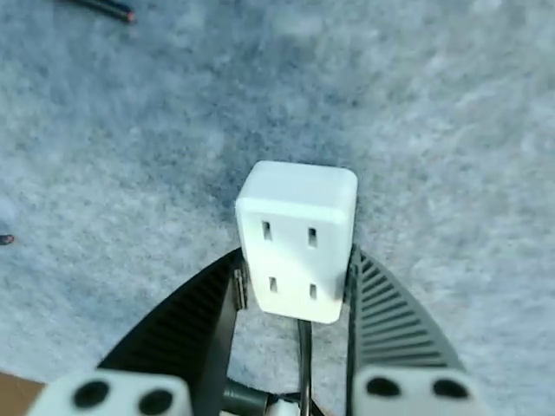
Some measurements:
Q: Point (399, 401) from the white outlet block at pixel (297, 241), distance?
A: 54 millimeters
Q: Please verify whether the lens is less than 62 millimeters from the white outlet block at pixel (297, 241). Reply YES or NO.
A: NO
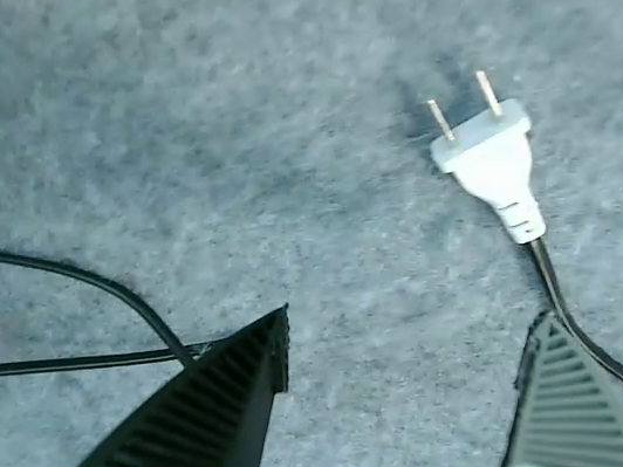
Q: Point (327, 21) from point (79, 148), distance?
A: 83 millimeters
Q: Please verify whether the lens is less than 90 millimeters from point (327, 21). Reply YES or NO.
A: NO
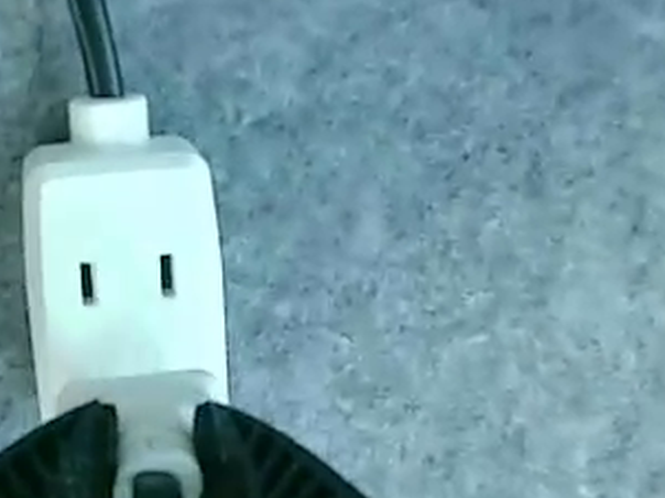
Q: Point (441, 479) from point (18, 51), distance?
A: 97 millimeters
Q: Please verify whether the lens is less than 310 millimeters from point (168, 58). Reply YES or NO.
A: YES
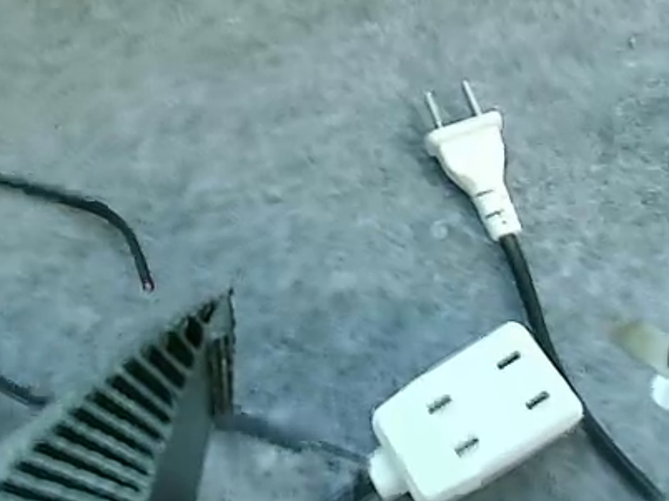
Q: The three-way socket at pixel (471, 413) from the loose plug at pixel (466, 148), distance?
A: 98 millimeters
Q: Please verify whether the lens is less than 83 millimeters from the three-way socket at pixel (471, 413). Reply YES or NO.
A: NO
